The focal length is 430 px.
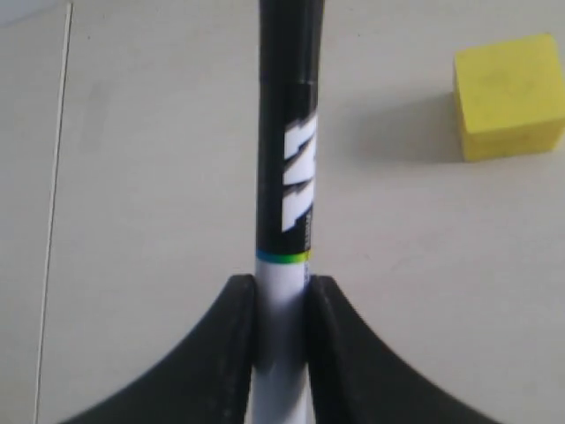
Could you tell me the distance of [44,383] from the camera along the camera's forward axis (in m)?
0.426

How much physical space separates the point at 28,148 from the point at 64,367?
25.1cm

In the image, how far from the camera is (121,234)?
434 millimetres

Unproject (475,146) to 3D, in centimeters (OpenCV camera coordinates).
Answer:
(13.4, -3.2, 30.2)

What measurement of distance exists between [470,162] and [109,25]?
0.422 metres

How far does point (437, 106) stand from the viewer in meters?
0.348

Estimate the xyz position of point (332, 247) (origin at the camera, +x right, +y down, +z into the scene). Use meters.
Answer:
(0.042, 0.045, 0.352)

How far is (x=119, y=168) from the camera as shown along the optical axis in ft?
1.490

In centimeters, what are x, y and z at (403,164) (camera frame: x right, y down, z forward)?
(9.7, -2.2, 34.7)

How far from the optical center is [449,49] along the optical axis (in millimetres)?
355

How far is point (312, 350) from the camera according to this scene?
0.334 feet

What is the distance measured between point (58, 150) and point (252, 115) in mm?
241

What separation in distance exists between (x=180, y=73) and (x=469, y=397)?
38.2 centimetres

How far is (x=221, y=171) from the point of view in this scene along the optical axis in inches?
16.04

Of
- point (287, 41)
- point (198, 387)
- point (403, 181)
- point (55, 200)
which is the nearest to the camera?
point (198, 387)

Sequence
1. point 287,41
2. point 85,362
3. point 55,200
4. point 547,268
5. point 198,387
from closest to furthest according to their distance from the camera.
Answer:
point 198,387
point 287,41
point 547,268
point 85,362
point 55,200

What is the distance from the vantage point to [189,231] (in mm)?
405

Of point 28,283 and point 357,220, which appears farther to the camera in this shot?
point 28,283

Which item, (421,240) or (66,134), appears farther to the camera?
(66,134)

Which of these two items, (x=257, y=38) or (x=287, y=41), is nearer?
(x=287, y=41)

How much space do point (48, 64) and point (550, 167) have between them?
0.540 meters

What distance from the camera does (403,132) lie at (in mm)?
354

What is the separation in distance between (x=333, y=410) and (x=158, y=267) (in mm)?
358
